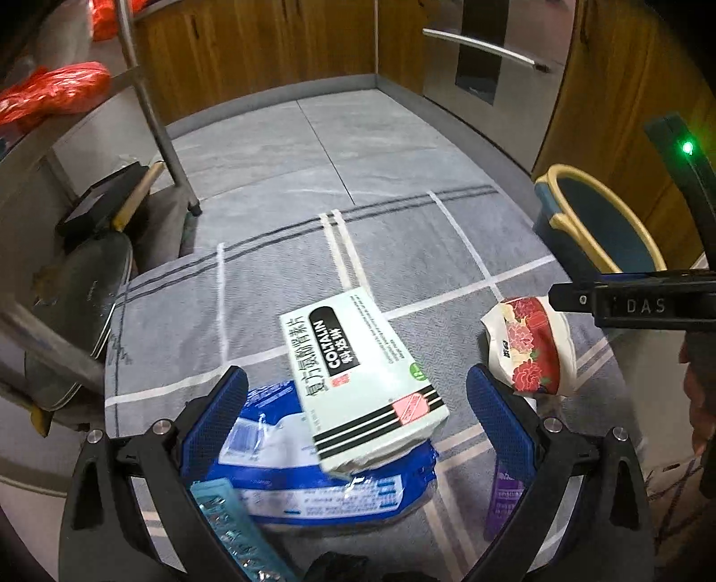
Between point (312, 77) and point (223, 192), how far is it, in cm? 87 cm or so.
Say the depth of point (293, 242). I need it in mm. It's about 267 mm away.
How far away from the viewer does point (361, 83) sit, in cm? Around 116 cm.
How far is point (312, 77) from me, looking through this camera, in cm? That's 105 cm.
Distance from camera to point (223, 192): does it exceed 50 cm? Yes.
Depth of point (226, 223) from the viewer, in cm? Estimated at 63 cm.
